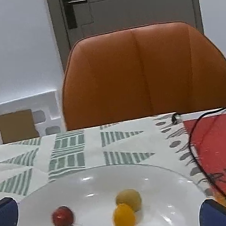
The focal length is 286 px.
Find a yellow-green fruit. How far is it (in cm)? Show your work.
Position in the image: (128, 199)
Edges: (117, 193), (141, 203)
Span in pixels = √((141 − 117)² + (203 − 193)²) = 26 px
Actual span ≈ 2.8 cm
Distance from the camera = focal length × actual span ÷ span in pixels = 286 × 2.8 ÷ 26 = 30.8 cm
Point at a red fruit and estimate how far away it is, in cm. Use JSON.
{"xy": [63, 217], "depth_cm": 29.1}
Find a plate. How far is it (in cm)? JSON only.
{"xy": [179, 185], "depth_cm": 28.3}
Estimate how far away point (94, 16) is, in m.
1.599
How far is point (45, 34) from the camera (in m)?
1.635
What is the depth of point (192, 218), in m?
0.248
